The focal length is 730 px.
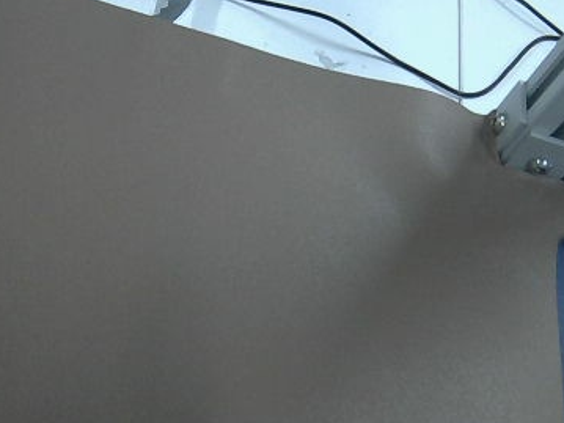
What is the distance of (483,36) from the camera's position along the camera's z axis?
0.564 metres

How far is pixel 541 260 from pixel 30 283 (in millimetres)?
206

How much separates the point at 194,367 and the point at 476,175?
0.159 metres

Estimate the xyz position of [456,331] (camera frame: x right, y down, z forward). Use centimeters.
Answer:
(6.6, 4.6, 28.2)

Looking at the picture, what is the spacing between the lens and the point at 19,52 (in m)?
0.297

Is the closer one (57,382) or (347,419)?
(57,382)

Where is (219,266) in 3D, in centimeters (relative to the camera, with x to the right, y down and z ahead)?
(-2.3, 2.0, 26.8)

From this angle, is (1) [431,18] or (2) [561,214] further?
(1) [431,18]

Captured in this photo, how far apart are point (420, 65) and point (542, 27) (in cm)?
13.1

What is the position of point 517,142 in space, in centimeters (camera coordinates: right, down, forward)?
(10.2, -3.0, 32.6)

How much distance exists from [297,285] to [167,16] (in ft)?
0.816

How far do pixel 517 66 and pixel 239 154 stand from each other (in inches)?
12.99

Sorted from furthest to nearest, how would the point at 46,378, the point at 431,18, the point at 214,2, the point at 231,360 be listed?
the point at 431,18 → the point at 214,2 → the point at 231,360 → the point at 46,378

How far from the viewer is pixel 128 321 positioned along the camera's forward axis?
24.6 centimetres

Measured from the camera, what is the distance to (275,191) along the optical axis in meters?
0.295

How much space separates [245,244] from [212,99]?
0.235 feet

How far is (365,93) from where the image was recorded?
0.342 m

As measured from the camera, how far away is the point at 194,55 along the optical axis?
32.3 centimetres

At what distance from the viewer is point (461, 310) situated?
0.288 meters

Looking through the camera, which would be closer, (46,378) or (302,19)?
(46,378)

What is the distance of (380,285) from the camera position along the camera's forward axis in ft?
0.931

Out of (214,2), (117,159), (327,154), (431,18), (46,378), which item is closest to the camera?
(46,378)

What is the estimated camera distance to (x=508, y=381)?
0.907 ft
